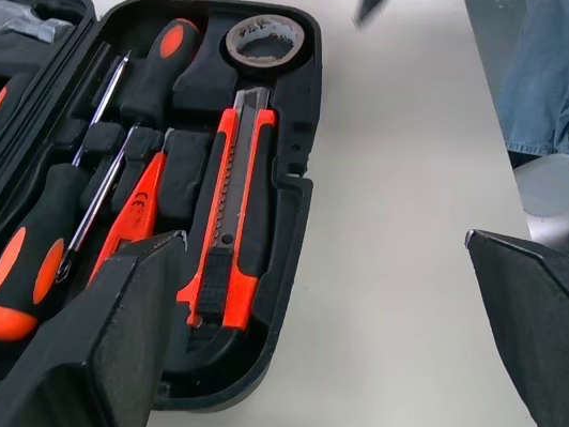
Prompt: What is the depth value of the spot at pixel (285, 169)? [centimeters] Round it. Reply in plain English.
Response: The distance between the lens and the spot at pixel (285, 169) is 20 cm.

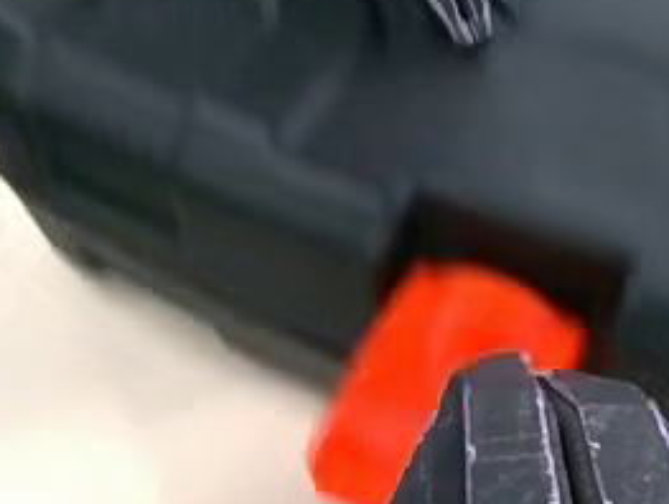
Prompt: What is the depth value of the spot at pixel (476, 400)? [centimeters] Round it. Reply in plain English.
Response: The distance between the lens and the spot at pixel (476, 400) is 8 cm.

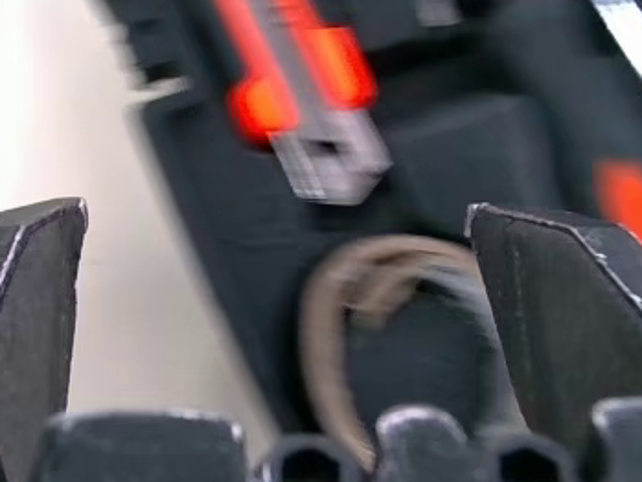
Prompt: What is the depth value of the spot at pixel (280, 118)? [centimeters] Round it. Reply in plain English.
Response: The distance between the lens and the spot at pixel (280, 118) is 16 cm.

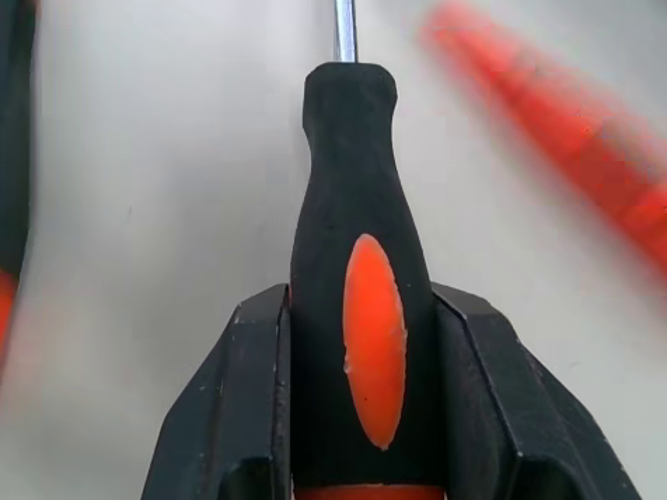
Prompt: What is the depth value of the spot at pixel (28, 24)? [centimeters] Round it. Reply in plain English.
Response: The distance between the lens and the spot at pixel (28, 24) is 15 cm.

